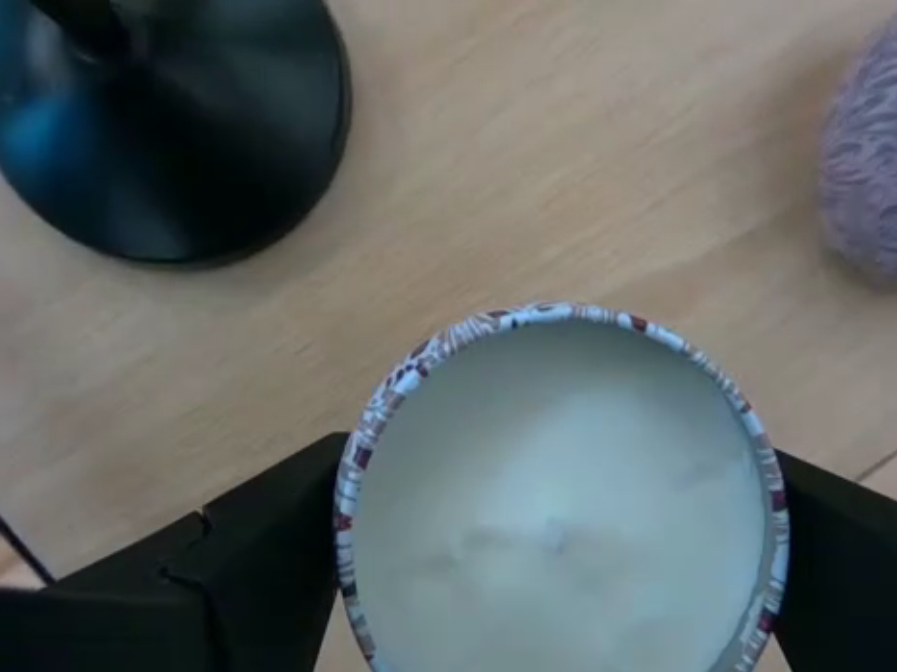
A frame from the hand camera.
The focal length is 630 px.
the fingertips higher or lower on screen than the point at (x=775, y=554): higher
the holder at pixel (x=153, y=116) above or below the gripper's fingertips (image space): above
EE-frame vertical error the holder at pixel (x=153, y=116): 2 in up
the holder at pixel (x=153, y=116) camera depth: 4 in
